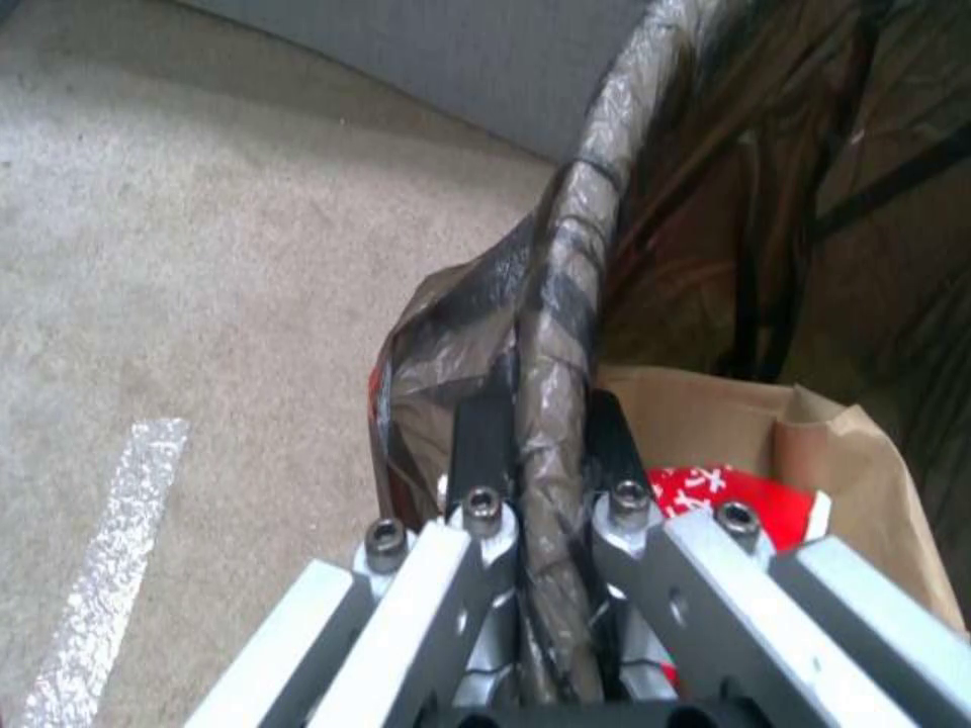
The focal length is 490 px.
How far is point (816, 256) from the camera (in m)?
0.235
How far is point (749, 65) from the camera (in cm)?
16.7
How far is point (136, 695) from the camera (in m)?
0.358
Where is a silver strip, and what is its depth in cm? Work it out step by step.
Pixel: (102, 566)
Edges: (82, 566), (140, 586)
Size in pixels = sqrt((140 - 82)^2 + (586 - 566)^2) = 61 px
Real size ≈ 4.6 cm
Depth = focal length * real size / size in pixels = 490 * 4.6 / 61 = 37.0 cm
